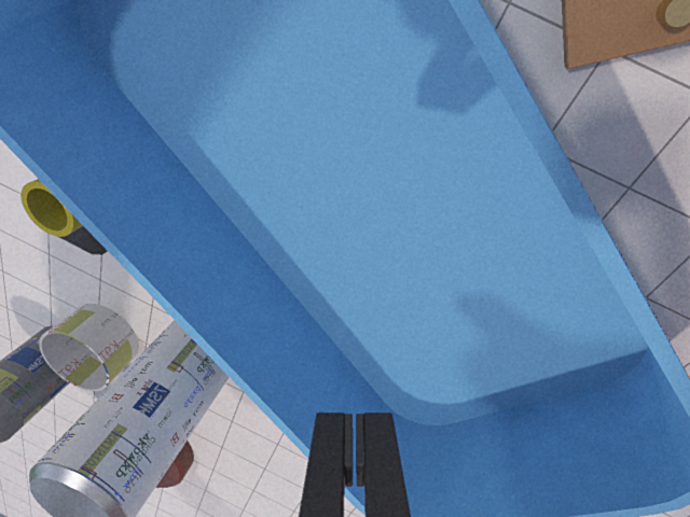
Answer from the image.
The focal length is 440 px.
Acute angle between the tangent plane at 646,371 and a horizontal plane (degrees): 90
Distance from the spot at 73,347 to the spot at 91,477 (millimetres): 194
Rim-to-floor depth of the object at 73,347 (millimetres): 31
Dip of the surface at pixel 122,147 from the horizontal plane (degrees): 90
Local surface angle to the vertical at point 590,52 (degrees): 90
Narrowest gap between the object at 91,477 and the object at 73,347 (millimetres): 52
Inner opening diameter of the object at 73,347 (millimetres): 55
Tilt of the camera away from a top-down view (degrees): 34
